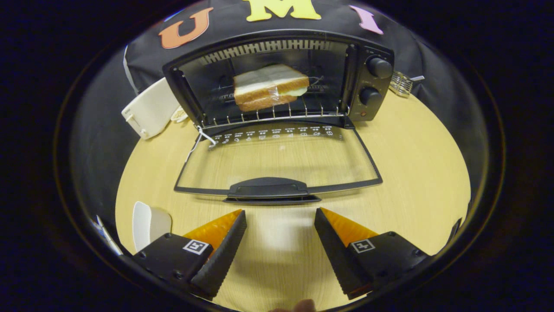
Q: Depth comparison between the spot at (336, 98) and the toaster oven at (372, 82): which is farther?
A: the spot at (336, 98)
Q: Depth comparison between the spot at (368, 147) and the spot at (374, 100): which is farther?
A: the spot at (368, 147)
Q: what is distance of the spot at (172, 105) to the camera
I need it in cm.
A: 32.3 centimeters
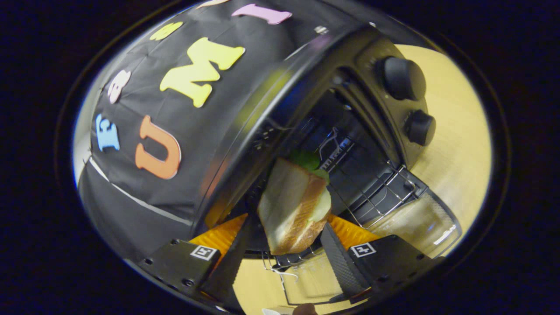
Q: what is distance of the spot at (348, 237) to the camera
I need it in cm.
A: 8.2 centimeters
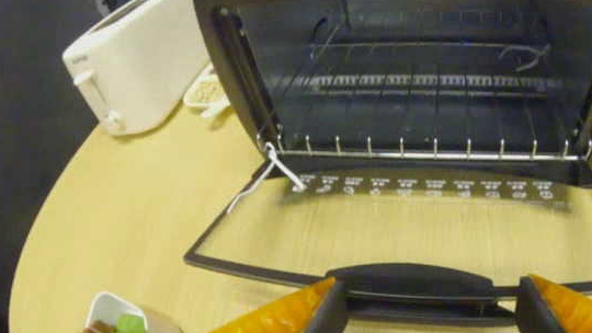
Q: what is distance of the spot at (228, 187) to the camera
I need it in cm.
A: 34.0 centimeters
